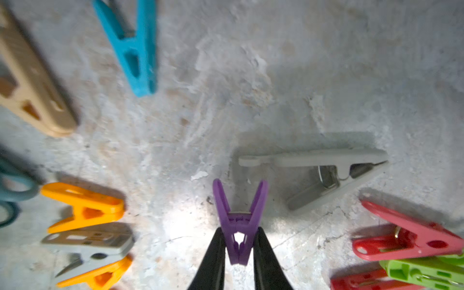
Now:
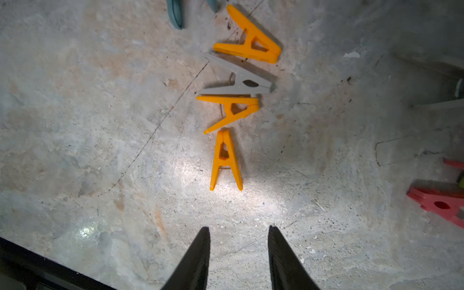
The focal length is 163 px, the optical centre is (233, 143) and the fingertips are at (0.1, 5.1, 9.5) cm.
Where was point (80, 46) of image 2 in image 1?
out of view
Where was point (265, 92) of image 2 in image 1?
[117, 258]
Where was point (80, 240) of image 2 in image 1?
out of view
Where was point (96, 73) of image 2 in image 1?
out of view
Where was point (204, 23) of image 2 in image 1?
[40, 200]
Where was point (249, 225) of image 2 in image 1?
out of view
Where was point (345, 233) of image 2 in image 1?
out of view
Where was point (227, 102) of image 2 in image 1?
[90, 278]
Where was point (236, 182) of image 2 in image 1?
out of view
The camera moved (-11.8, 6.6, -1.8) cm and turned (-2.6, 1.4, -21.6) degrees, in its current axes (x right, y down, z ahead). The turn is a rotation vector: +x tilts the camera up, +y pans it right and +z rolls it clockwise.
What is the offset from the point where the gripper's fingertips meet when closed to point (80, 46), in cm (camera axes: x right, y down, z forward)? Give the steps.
Match in image 1: out of view, so can't triangulate
Estimated depth: about 13.6 cm
Right of the camera: about -12.8 cm
Down from the camera: about -7.6 cm
From the fingertips = (right, down, depth) - fingertips = (-12.8, -7.6, 13.6) - (0.1, 5.1, 9.5) = (-12.9, -12.7, 4.1) cm
Is that point where the fingertips would close? no
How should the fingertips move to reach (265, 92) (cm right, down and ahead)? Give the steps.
Match in image 1: (117, 258)
Lens distortion: small
Without the rotation = (117, 258) rotated by (2.6, -1.4, 21.6) degrees = (81, 199)
Disparity in x = 81 - 265 = -184 px
Pixels from centre = 81 - 233 = -152 px
Depth = (focal length * move right - pixels from centre * move ahead) / disparity = (163 * (-11.8) - (-152) * (-1.8)) / (-184) = (-1923.4 - 273.6) / (-184) = -2197 / (-184) = 11.9 cm
Right of the camera: about 2.3 cm
Down from the camera: about -3.5 cm
From the fingertips = (right, down, depth) - fingertips = (2.3, -3.5, 11.9) - (0.1, 5.1, 9.5) = (2.2, -8.6, 2.4) cm
Is that point where the fingertips would close? no
